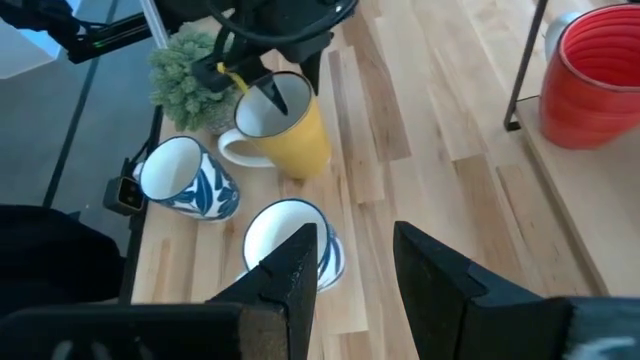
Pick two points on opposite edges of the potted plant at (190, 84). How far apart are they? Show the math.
Actual size ≈ 13.6 cm
Endpoints: (169, 41), (214, 133)
Size in the image = √((214 - 169)² + (133 - 41)²) = 102 px
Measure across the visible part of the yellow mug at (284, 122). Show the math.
Actual size ≈ 10.5 cm
Endpoints: (235, 111), (325, 132)
Size in the image = √((325 - 235)² + (132 - 111)²) = 92 px
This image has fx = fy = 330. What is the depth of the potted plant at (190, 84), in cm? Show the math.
Distance = focal length × actual size / size in the image = 330 × 13.6 / 102 = 44.0 cm
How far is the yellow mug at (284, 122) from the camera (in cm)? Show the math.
Distance = focal length × actual size / size in the image = 330 × 10.5 / 92 = 37.7 cm
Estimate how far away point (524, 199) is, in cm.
35.4
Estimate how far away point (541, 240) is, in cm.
33.2
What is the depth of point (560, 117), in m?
0.28
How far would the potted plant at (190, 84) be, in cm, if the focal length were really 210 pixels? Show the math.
Distance = focal length × actual size / size in the image = 210 × 13.6 / 102 = 28.0 cm
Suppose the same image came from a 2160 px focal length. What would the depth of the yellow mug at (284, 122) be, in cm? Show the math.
Distance = focal length × actual size / size in the image = 2160 × 10.5 / 92 = 246.5 cm
